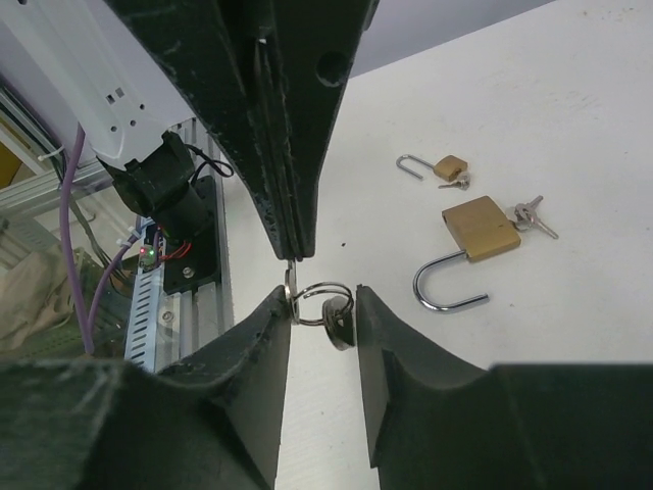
Which direction, left or right in the image, do you nudge the brass padlock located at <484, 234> to move it nearer the silver key located at <339, 326>?
Answer:
Left.
With x increasing to the right across the image, is the x-coordinate of the silver key located at <339, 326> less than that of the brass padlock?
Answer:
Yes.
Which would a tape measure from the camera show a smaller reading for, the silver key located at <339, 326> or the brass padlock?
Answer:
The silver key.
Cutting a taut straight cable from the camera to each object, which object, the silver key located at <339, 326> or the brass padlock, gets the shorter cable?
Answer:
The silver key.
